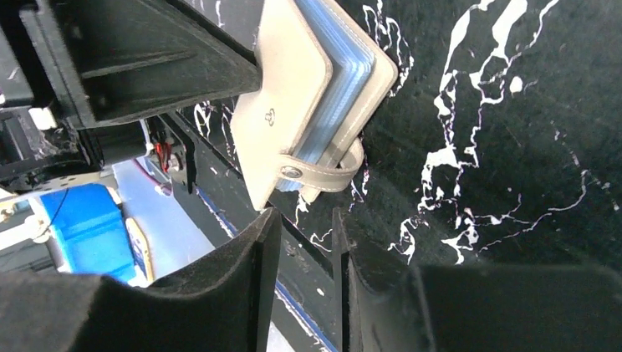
Question: how far between the point at column 54, row 202 and the point at column 356, row 40
(Unit: mm)
Answer: I'd say 767 mm.

Question: how far between the point at column 241, row 342 and the point at column 333, row 313
(Unit: mm)
Answer: I'd say 193 mm.

Question: how far between the point at column 443, row 178 and the point at column 177, row 261
(Unit: mm)
Answer: I'd say 500 mm.

Question: Can you tell how much farther the camera is from the point at column 54, row 202 than from the point at column 443, row 178, in mm?
Answer: The gap is 562 mm.

Question: Please report the distance between the lens and the point at column 177, row 261. (Unit: mm)
Answer: 557 mm, roughly.

Question: The point at column 241, row 342 or the point at column 488, row 41: which one is nearer the camera?
Answer: The nearer one is the point at column 241, row 342.

Question: Find which of the point at column 333, row 313 and the point at column 356, row 40 lies farther from the camera.
Answer: That would be the point at column 333, row 313.

